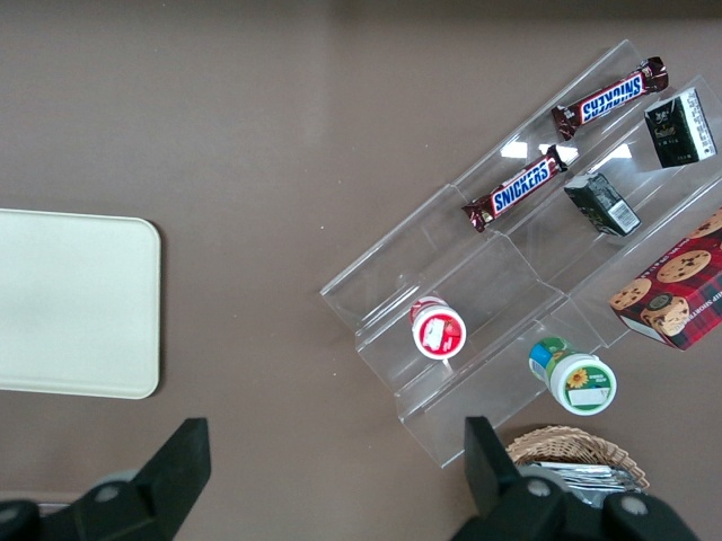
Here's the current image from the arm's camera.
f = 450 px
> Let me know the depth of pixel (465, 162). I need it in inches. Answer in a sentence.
Pixel (465, 162) appears at a camera distance of 23.1 inches.
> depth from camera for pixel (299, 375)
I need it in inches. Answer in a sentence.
The range from the camera to pixel (299, 375) is 24.8 inches.
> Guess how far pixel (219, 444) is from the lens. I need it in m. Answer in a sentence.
Pixel (219, 444) lies at roughly 0.650 meters from the camera.
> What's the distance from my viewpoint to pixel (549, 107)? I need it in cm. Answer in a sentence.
From the viewpoint of this photo, pixel (549, 107) is 56.8 centimeters away.
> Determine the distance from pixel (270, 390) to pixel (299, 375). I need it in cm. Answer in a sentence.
A straight line from pixel (270, 390) to pixel (299, 375) would be 4.8 centimeters long.
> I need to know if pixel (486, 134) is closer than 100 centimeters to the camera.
yep
